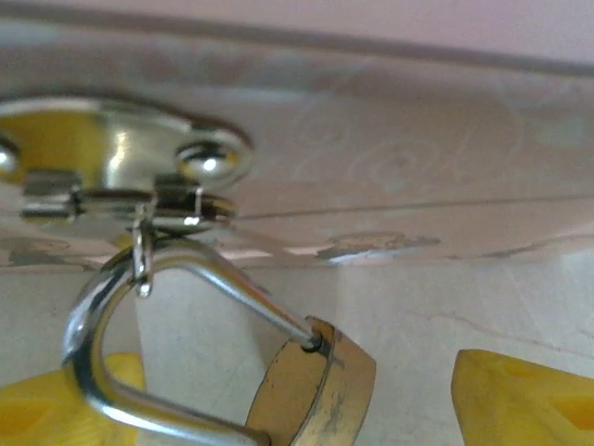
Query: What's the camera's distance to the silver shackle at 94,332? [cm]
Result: 6.0 cm.
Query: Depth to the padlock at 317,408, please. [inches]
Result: Maybe 3.1 in.
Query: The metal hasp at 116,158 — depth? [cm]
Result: 4.3 cm.
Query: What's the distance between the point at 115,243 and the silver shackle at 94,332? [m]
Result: My estimate is 0.018 m.
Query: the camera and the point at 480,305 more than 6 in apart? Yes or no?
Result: No.
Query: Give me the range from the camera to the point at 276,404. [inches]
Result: Estimated at 3.4 in.
